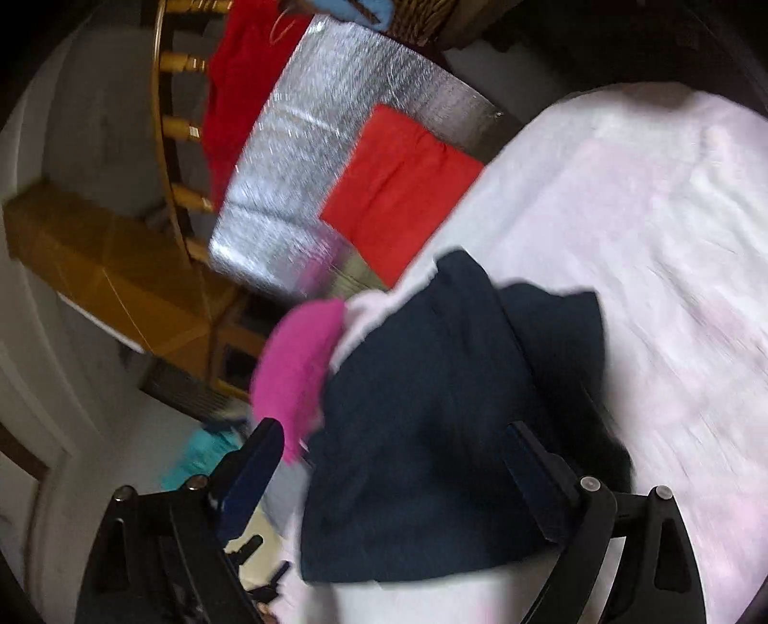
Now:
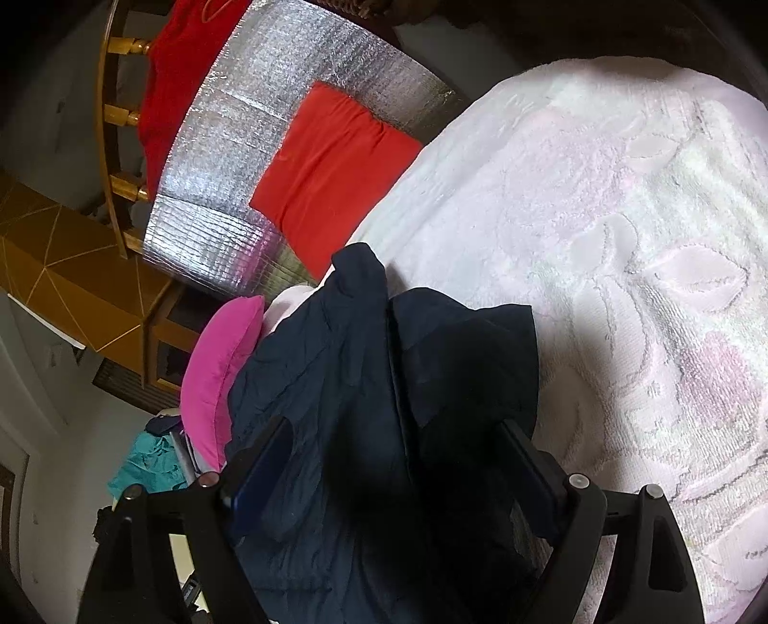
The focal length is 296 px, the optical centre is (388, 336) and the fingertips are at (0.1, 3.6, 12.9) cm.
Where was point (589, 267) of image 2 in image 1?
[632, 260]
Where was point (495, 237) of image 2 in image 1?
[563, 242]
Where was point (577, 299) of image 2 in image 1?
[626, 284]
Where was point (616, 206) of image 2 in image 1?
[647, 216]
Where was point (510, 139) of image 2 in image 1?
[567, 164]
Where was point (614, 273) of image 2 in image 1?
[649, 264]
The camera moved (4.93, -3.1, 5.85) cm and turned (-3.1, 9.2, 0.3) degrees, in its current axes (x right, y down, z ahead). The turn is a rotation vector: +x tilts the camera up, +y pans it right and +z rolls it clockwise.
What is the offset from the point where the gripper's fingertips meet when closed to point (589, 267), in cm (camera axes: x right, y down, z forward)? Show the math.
Same point in image 1: (632, 260)
Lens distortion: too large to triangulate
Depth ≈ 12.3 cm
Right of the camera ≈ 10.3 cm
Down from the camera ≈ -3.5 cm
From the fingertips = (right, down, depth) - fingertips = (10.3, -3.5, 12.3) - (0.1, 3.6, 12.9) = (10.2, -7.1, -0.6) cm
Between the fingers? no
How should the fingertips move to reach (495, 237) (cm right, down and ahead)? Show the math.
Same point in image 1: (563, 242)
Lens distortion: too large to triangulate
Depth ≈ 19.1 cm
Right of the camera ≈ 7.6 cm
Down from the camera ≈ -6.9 cm
From the fingertips = (right, down, depth) - fingertips = (7.6, -6.9, 19.1) - (0.1, 3.6, 12.9) = (7.5, -10.5, 6.2) cm
Between the fingers? no
